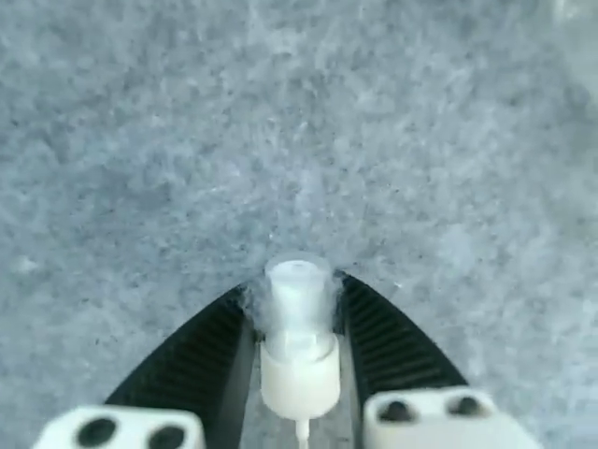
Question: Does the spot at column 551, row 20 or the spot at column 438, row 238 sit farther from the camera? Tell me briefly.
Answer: the spot at column 438, row 238

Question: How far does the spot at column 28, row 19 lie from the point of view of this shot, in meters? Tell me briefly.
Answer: Its depth is about 0.088 m.

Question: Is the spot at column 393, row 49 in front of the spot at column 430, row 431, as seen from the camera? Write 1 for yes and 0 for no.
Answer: 0

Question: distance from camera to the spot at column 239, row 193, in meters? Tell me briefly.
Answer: The depth is 0.107 m.

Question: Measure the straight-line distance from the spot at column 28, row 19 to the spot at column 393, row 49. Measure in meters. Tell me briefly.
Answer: The distance is about 0.077 m.

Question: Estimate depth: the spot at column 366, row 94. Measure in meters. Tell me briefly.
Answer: It's roughly 0.096 m from the lens.

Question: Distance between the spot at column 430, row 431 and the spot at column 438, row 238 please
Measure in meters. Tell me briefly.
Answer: Best guess: 0.055 m.

